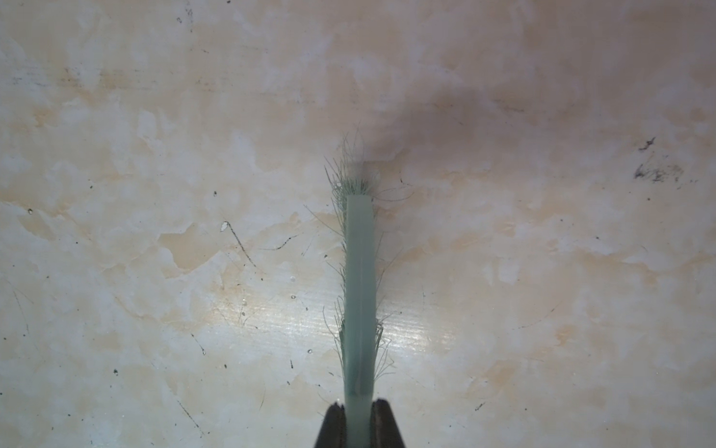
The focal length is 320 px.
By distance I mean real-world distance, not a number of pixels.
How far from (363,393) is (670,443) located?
0.263 m

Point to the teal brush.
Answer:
(360, 286)

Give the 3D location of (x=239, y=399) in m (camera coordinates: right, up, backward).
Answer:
(-0.089, -0.123, -0.239)

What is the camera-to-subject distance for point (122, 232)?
0.227 metres

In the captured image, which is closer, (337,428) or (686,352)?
(337,428)

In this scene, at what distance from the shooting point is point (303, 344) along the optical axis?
22.8 cm

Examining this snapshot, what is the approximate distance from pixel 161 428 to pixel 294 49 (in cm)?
27.9

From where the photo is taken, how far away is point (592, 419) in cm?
21.9

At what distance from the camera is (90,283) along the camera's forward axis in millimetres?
236

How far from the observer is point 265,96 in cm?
20.5

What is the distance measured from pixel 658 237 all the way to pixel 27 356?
455 millimetres

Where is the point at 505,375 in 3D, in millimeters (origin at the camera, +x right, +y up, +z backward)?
(101, -97, -220)

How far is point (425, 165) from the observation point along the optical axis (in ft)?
0.667

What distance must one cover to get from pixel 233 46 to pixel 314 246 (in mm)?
126

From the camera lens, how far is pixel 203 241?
22.3 centimetres

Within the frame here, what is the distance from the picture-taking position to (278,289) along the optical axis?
0.733 ft

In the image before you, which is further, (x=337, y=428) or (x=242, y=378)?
(x=242, y=378)

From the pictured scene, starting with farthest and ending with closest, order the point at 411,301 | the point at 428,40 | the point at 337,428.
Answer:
the point at 411,301 → the point at 428,40 → the point at 337,428
